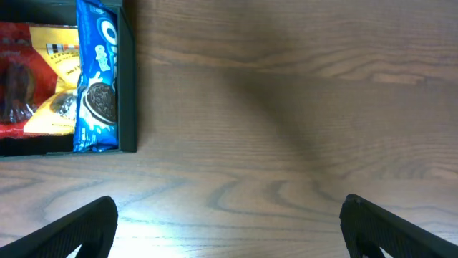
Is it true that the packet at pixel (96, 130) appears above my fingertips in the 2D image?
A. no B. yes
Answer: B. yes
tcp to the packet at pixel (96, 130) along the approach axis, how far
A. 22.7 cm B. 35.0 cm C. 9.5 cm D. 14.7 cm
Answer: D. 14.7 cm
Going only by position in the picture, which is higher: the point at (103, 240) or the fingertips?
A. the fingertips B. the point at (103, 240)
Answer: A. the fingertips
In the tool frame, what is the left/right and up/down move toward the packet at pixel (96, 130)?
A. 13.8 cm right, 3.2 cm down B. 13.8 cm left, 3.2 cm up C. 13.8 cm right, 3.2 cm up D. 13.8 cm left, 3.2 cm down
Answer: D. 13.8 cm left, 3.2 cm down
